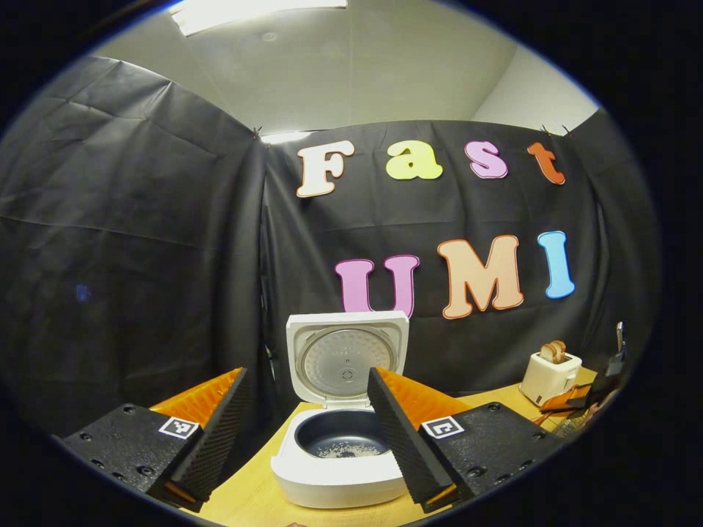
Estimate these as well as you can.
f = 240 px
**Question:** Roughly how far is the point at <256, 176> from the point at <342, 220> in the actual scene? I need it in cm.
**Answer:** 44.8 centimetres

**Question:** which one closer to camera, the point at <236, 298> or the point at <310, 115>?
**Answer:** the point at <236, 298>

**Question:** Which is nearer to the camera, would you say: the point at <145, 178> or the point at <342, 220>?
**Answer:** the point at <145, 178>

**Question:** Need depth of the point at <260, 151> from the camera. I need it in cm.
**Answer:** 95.4 centimetres

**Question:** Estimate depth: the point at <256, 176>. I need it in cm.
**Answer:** 89.9 centimetres

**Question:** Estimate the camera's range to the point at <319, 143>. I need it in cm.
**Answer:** 96.6 centimetres

